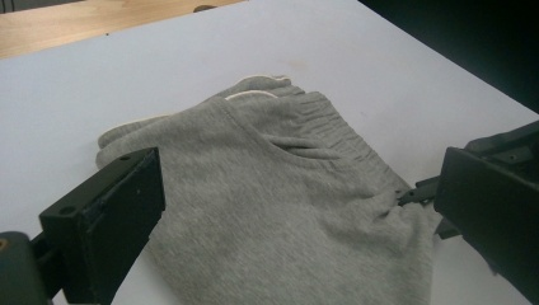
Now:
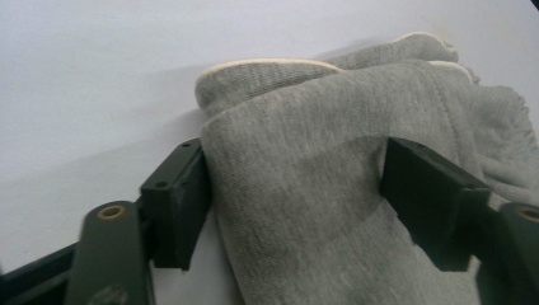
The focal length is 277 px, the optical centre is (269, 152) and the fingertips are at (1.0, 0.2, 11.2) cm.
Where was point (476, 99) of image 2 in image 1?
[265, 107]
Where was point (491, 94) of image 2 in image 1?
[275, 102]
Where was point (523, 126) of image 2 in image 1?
[322, 112]
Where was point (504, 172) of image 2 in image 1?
[296, 142]
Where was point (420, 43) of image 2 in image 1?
[247, 83]
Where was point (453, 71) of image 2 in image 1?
[252, 95]
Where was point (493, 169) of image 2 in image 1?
[288, 142]
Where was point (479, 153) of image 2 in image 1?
[283, 134]
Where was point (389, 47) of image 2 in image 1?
[225, 91]
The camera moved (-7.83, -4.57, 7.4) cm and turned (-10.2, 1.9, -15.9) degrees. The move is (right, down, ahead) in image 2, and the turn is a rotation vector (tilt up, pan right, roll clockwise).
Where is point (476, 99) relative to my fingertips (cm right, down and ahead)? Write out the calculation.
Same point in image 1: (265, 107)
Lens distortion: small
With the camera's turn undone = (265, 107) rotated by (10.2, -1.9, 15.9) degrees = (276, 54)
Parallax in x = 276 − 476 = -200 px
Pixels from centre = 276 − 269 = 7 px
Depth = (focal length × move right − pixels from centre × move ahead) ÷ parallax = (277 × (-7.83) − 7 × 7.4) ÷ (-200) = (-2168.91 − 51.8) ÷ (-200) = -2220.71 ÷ (-200) = 11.1 cm
Right of the camera = (x − centre x) × depth ÷ focal length = (476 − 269) × 11.1 ÷ 277 = 8.3 cm
Down from the camera = (y − centre y) × depth ÷ focal length = (99 − 152) × 11.1 ÷ 277 = -2.1 cm
From the fingertips = (right, down, depth) − fingertips = (8.3, -2.1, 11.1) − (1.0, 0.2, 11.2) = (7.3, -2.3, -0.1) cm
Would closing now pinch that exact spot? no
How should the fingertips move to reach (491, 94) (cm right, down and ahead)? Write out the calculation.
Same point in image 1: (275, 102)
Lens distortion: small
With the camera's turn undone = (275, 102) rotated by (10.2, -1.9, 15.9) degrees = (287, 52)
Parallax in x = 287 − 491 = -204 px
Pixels from centre = 287 − 269 = 18 px
Depth = (focal length × move right − pixels from centre × move ahead) ÷ parallax = (277 × (-7.83) − 18 × 7.4) ÷ (-204) = (-2168.91 − 133.2) ÷ (-204) = -2302.11 ÷ (-204) = 11.3 cm
Right of the camera = (x − centre x) × depth ÷ focal length = (491 − 269) × 11.3 ÷ 277 = 9.1 cm
Down from the camera = (y − centre y) × depth ÷ focal length = (94 − 152) × 11.3 ÷ 277 = -2.4 cm
From the fingertips = (right, down, depth) − fingertips = (9.1, -2.4, 11.3) − (1.0, 0.2, 11.2) = (8.1, -2.6, 0.1) cm
Would closing now pinch that exact spot? no
